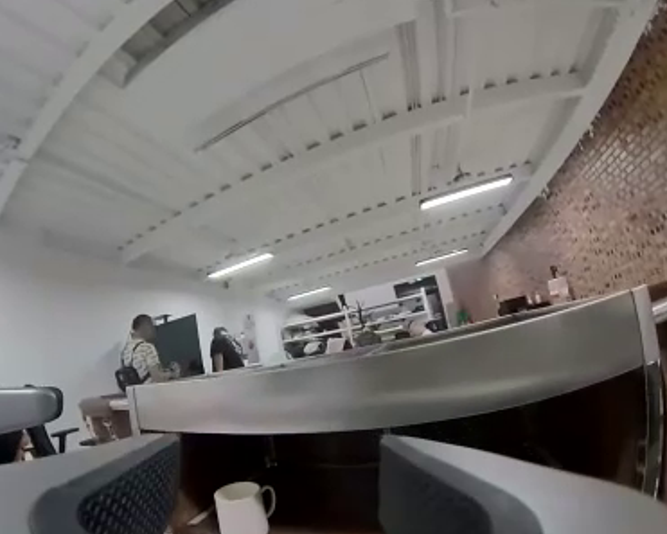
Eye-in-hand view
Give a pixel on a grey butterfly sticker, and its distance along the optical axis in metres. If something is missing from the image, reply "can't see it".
can't see it

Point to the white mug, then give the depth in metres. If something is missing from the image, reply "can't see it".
(x=243, y=509), 0.32 m

